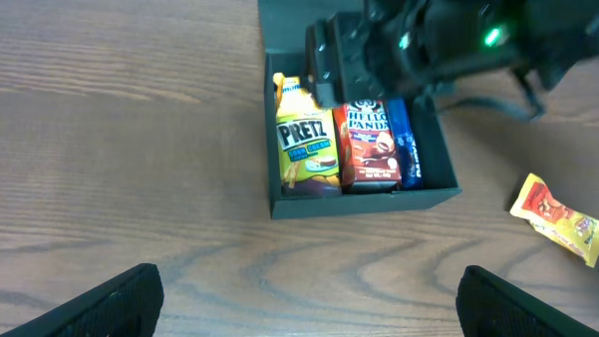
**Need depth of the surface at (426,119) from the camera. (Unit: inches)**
15.7 inches.

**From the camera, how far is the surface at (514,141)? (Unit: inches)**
18.6 inches.

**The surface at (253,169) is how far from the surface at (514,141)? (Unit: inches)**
15.3 inches.

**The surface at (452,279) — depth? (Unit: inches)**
15.1 inches.

